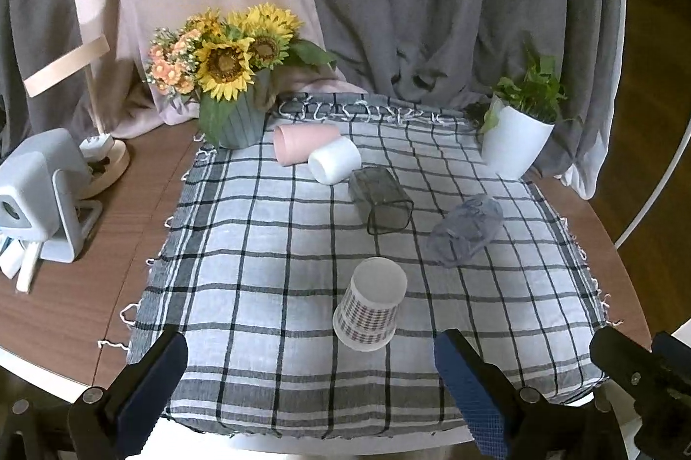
- Width of the patterned paper cup at 364,317 please.
- about 5.3cm
- The white cylindrical cup at 332,161 — how wide is it in reality?
- about 8.2cm
- Which of these two is further from the camera: the checked cloth at 263,248, the pale pink cylindrical cup at 293,142?
- the pale pink cylindrical cup
- camera to the patterned paper cup at 364,317 distance pls
- about 27.2cm
